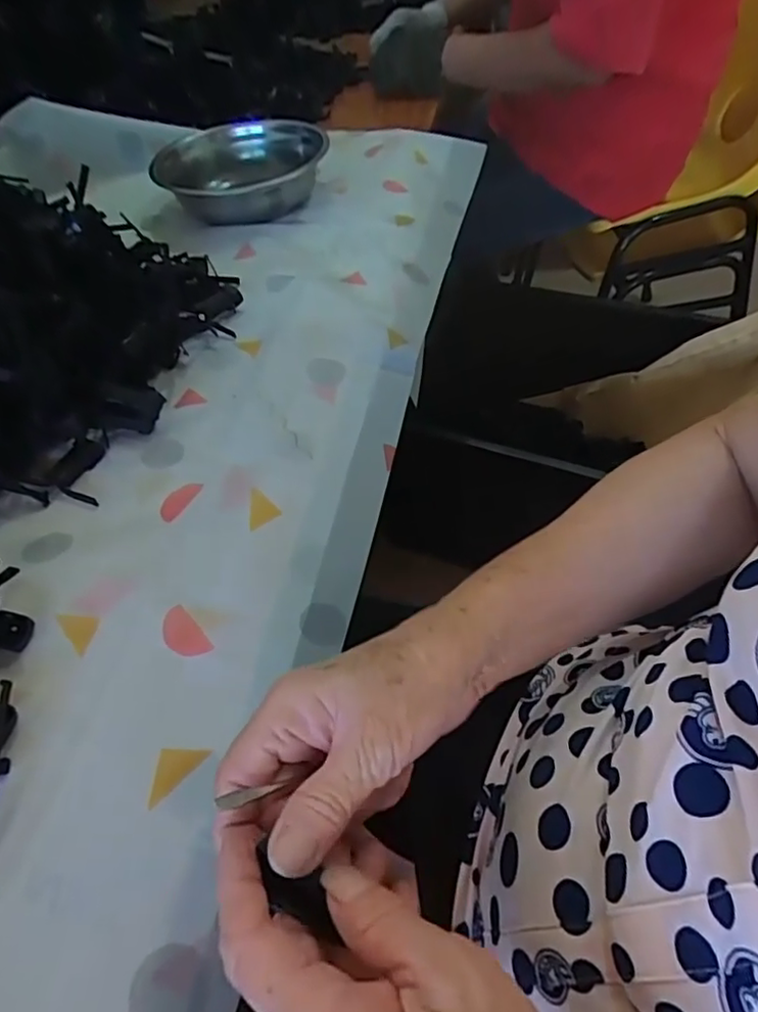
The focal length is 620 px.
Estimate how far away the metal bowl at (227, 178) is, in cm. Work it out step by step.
Edge pixels: (148, 167), (328, 149)
Physical size ≈ 22.5 cm
Apparent size = √((328 - 148)² + (167 - 149)²) = 181 px
Distance = focal length × physical size / apparent size = 620 × 22.5 / 181 = 77.1 cm
